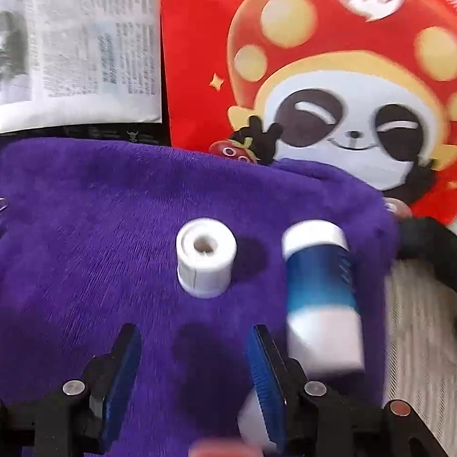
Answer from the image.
Sweeping your eyes left to right across the picture, which one do you see second, the white spool or the blue-and-white bottle at <320, 295>?

the blue-and-white bottle

After a horizontal flip of the picture, which one should I tell a viewer is the rightmost, the white spool or the blue-and-white bottle at <320, 295>?

the white spool

